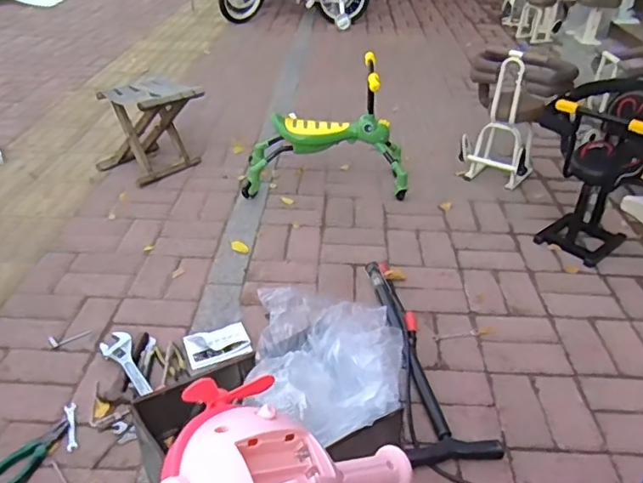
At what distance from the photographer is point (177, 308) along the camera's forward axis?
4.720 ft

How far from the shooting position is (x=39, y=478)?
1.02 metres

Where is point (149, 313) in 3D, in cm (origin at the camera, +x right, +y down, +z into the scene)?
(-43.3, 18.0, 141.4)

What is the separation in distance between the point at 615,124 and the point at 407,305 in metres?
0.68

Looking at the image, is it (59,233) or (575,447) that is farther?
(59,233)

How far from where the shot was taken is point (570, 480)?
103.3cm

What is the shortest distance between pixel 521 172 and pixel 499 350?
82.5 cm

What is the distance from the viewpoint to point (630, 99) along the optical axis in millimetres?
1511

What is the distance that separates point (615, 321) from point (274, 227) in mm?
962

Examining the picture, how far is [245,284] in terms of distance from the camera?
150.1 centimetres

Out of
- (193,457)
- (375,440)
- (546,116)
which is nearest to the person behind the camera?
(193,457)

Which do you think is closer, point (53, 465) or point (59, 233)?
point (53, 465)

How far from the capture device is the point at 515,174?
1908 millimetres

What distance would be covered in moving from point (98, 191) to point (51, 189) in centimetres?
15.0

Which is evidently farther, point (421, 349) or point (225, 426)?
point (421, 349)

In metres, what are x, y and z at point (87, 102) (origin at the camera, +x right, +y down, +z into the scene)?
(-1.002, -0.596, 2.417)

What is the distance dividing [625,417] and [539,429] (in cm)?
19.1

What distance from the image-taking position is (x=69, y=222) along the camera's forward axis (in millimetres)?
1698

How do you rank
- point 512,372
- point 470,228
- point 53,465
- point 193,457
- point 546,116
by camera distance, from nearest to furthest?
point 193,457 < point 53,465 < point 512,372 < point 546,116 < point 470,228

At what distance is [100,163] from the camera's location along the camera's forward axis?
2.00 meters

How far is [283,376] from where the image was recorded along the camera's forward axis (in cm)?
92.0

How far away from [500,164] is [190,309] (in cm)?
115.6

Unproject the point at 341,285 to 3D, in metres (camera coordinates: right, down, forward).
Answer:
(0.054, 0.115, 1.486)
